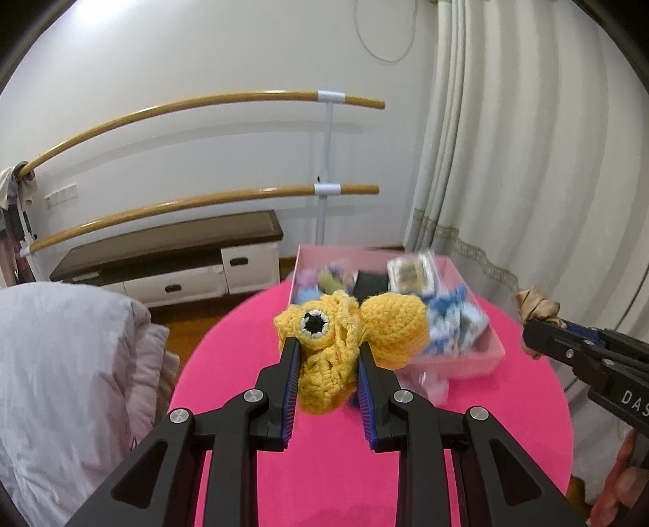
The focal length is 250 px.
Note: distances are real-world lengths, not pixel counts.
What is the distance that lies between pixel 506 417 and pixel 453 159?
1383 millimetres

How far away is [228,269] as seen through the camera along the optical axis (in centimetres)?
130.6

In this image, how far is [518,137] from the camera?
839mm

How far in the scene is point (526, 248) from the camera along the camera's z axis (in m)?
0.939

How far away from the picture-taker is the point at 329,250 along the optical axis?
48.6 cm

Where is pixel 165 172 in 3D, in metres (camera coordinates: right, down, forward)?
(-0.909, -0.538, 1.209)

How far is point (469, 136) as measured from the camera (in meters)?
1.144

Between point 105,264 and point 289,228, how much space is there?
1.184 meters

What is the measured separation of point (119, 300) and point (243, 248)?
829 mm

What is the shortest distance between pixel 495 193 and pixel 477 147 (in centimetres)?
27.2

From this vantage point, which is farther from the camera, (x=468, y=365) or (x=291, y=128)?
(x=291, y=128)

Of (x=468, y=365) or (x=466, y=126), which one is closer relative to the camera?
(x=468, y=365)

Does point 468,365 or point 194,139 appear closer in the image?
point 468,365

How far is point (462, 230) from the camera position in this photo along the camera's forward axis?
1304 millimetres

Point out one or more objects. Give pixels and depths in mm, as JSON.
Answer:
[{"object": "pink tabletop", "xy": [243, 357], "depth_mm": 323}, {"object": "yellow crochet toy", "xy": [345, 325], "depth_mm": 113}]

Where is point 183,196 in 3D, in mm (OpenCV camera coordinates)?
(-828, -407, 1326)

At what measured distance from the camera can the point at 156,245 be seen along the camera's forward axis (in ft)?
3.836

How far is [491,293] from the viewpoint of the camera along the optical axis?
3.879 feet
